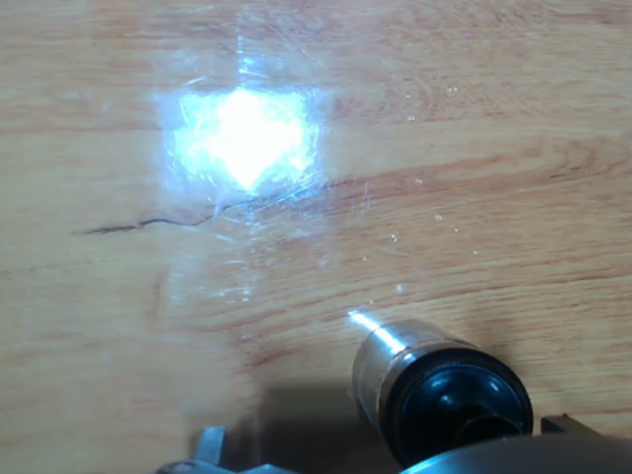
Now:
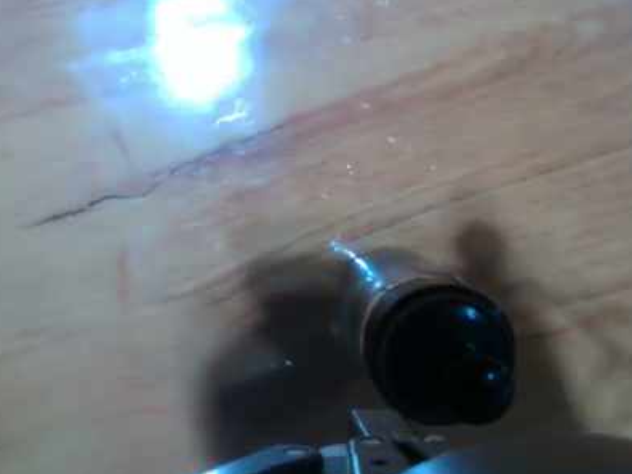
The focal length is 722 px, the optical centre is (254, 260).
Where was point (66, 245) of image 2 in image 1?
[110, 258]
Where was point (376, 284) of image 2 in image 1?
[400, 347]
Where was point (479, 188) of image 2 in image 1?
[517, 281]
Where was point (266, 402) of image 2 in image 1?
[270, 454]
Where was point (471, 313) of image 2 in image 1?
[494, 381]
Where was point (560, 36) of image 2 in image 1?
[616, 151]
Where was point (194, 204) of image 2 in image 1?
[239, 242]
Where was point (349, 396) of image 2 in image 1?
[354, 465]
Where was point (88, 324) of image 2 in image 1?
[113, 338]
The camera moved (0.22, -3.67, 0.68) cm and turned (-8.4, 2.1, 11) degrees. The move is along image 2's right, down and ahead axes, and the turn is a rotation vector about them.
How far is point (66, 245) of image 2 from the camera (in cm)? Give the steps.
Match in image 1: (110, 258)
Lens distortion: small
Without the rotation = (110, 258) rotated by (8.4, -2.1, -11) degrees = (73, 182)
Parallax in y = 182 − 245 = -63 px
Pixels from centre = 182 − 260 = -78 px
Depth = (focal length × move down − pixels from centre × move ahead) / parallax = (722 × (-3.67) − (-78) × 0.68) / (-63) = (-2649.74 − (-53.04)) / (-63) = -2596.7 / (-63) = 41.2 cm
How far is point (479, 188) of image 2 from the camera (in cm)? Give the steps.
Match in image 1: (517, 281)
Lens distortion: small
Without the rotation = (517, 281) rotated by (8.4, -2.1, -11) degrees = (479, 128)
Parallax in y = 128 − 188 = -60 px
Pixels from centre = 128 − 260 = -132 px
Depth = (focal length × move down − pixels from centre × move ahead) / parallax = (722 × (-3.67) − (-132) × 0.68) / (-60) = (-2649.74 − (-89.76)) / (-60) = -2559.98 / (-60) = 42.7 cm
